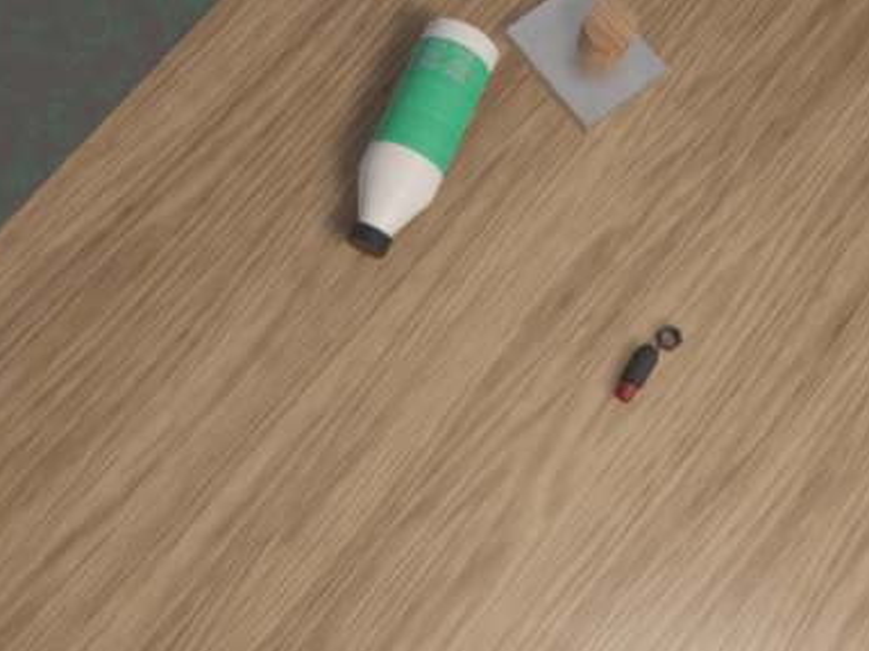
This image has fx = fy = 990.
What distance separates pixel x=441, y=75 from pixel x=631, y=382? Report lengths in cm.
24.6
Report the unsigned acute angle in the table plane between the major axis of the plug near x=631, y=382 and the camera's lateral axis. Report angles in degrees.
58
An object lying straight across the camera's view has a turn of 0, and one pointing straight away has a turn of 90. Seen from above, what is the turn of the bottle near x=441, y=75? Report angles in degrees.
66
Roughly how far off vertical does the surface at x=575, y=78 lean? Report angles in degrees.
90
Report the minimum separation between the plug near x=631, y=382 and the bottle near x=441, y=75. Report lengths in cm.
17.5
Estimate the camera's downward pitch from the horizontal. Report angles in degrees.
78
